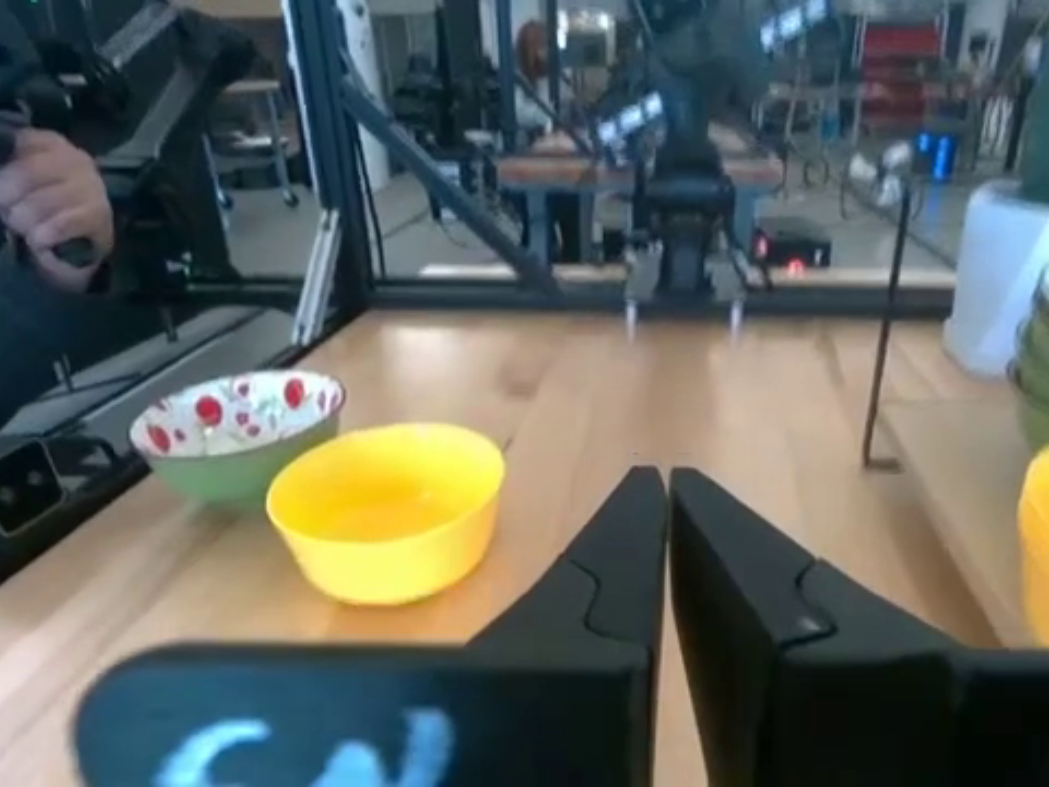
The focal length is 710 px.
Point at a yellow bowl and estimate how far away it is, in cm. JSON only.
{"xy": [381, 501], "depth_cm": 41.4}
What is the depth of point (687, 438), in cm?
50.6
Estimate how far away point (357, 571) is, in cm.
33.1
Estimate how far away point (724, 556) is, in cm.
7.6
